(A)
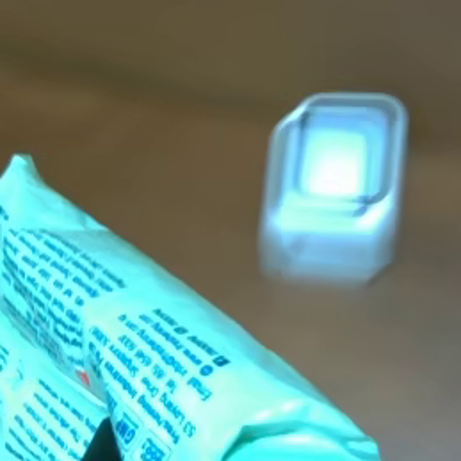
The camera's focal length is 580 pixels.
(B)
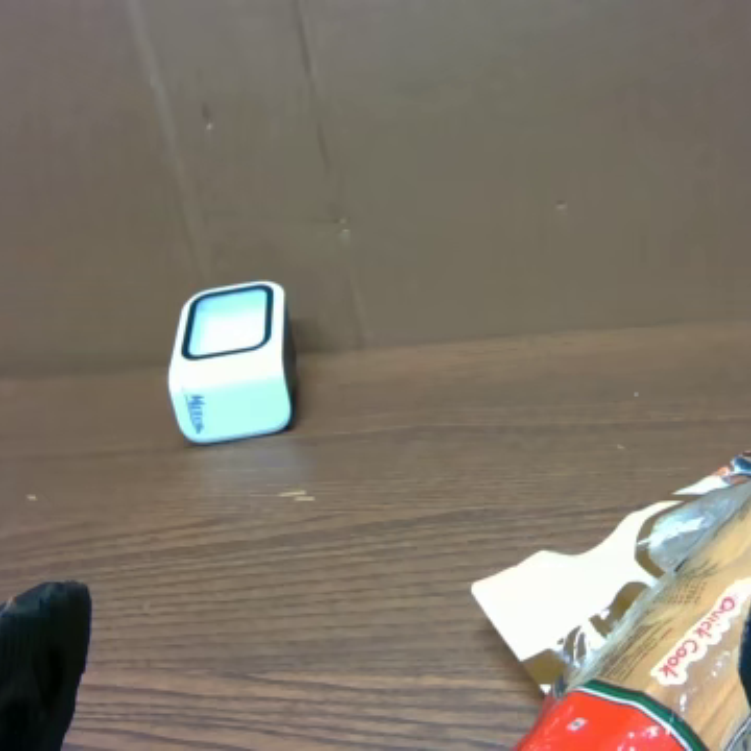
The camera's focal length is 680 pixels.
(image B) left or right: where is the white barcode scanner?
Left
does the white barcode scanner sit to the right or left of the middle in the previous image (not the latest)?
Right
